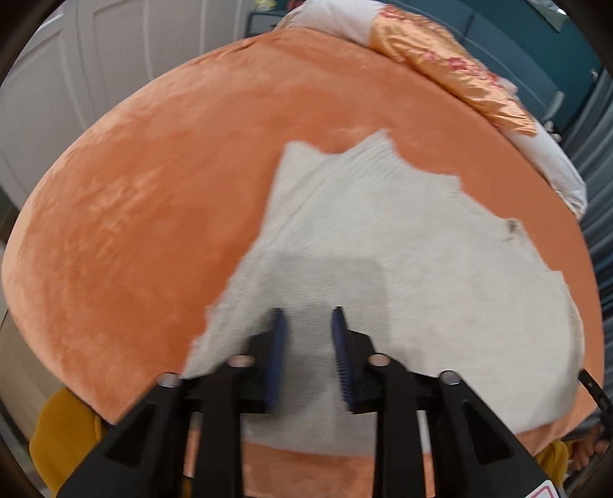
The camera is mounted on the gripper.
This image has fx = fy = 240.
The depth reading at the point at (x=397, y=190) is 201 millimetres.
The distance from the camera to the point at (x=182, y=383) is 66 millimetres.
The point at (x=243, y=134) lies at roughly 211 millimetres from the camera.
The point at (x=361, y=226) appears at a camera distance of 172 millimetres.
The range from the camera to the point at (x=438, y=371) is 138 millimetres.
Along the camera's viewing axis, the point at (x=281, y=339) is 99 millimetres out.
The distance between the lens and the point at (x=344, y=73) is 371 millimetres.
